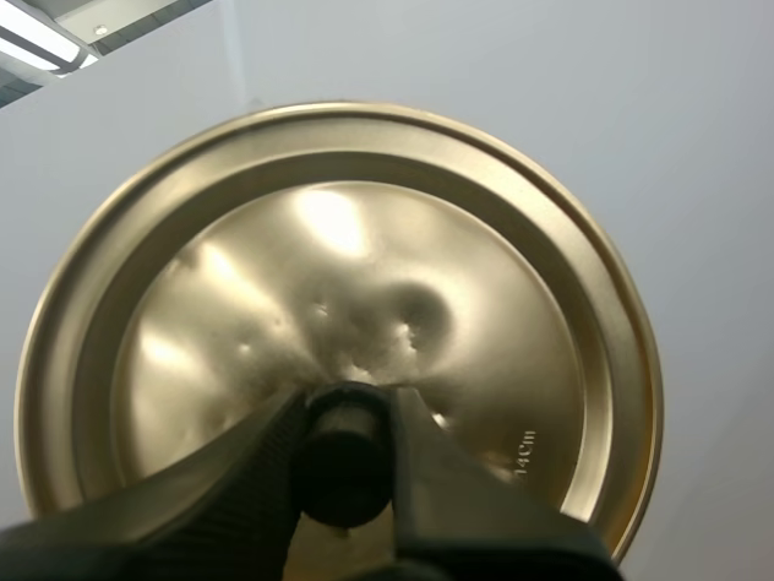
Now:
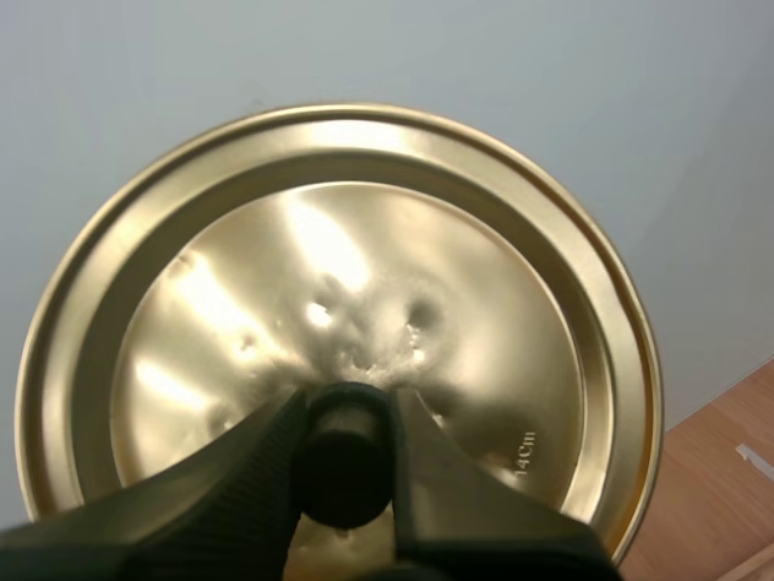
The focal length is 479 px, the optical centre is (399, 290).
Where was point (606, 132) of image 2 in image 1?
[678, 331]
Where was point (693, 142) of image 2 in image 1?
[763, 340]
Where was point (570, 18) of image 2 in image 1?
[639, 248]
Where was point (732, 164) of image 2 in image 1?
out of view
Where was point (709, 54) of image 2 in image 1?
[765, 271]
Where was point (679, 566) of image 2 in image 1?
out of view
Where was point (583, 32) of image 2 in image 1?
[650, 257]
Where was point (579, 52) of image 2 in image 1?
[648, 270]
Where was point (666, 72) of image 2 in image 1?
[728, 285]
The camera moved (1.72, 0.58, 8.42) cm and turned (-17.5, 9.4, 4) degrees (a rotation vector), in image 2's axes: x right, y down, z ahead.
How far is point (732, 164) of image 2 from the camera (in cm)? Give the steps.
Same point in image 1: out of view, so can't triangulate
Depth by eye ~ 39.6 cm
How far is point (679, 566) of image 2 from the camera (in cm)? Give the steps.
Same point in image 1: out of view, so can't triangulate
Depth by eye ~ 48.3 cm
